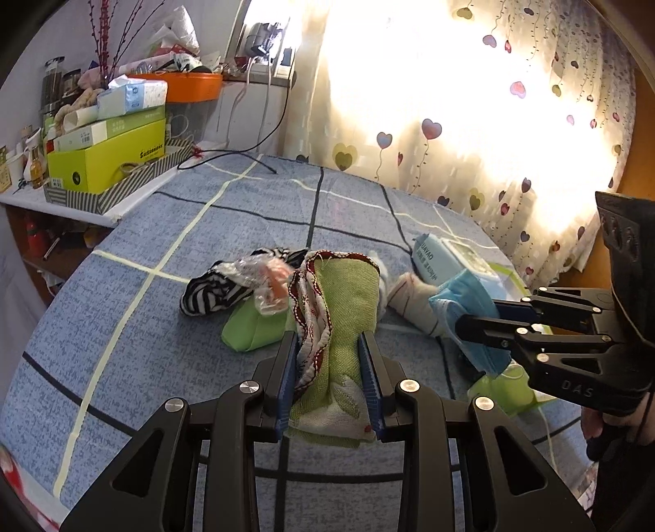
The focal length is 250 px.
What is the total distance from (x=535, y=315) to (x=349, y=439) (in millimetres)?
148

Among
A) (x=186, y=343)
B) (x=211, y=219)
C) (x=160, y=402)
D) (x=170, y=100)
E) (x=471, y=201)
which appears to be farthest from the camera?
(x=471, y=201)

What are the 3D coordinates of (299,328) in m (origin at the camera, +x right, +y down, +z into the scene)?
(-0.012, 0.026, 0.118)

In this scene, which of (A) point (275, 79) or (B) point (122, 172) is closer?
(B) point (122, 172)

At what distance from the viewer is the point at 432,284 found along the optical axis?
31.7 cm

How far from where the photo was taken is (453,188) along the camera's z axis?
27.20 inches

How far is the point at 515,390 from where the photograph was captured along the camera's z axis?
16.0cm

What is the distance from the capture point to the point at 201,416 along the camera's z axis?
6.5 centimetres

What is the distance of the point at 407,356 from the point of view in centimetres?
23.7

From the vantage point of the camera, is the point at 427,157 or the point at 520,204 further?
the point at 520,204

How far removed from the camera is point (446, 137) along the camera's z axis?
1.970 ft

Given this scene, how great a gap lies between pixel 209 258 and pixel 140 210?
0.16 metres

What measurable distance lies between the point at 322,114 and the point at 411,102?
26.0 centimetres

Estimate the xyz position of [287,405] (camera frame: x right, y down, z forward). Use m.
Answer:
(-0.014, 0.046, 0.080)

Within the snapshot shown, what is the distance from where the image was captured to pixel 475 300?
148 millimetres

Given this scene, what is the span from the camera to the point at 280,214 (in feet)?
1.23

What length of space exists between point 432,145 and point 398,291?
1.960 feet

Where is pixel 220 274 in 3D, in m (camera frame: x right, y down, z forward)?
(-0.087, 0.000, 0.197)

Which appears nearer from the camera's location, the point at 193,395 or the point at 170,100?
the point at 193,395

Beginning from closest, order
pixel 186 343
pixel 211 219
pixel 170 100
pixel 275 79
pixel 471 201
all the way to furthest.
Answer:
pixel 186 343, pixel 211 219, pixel 170 100, pixel 275 79, pixel 471 201

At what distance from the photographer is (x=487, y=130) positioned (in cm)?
56.5

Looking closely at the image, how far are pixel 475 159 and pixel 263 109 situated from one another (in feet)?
2.16

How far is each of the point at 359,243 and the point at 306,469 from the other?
30.0 cm
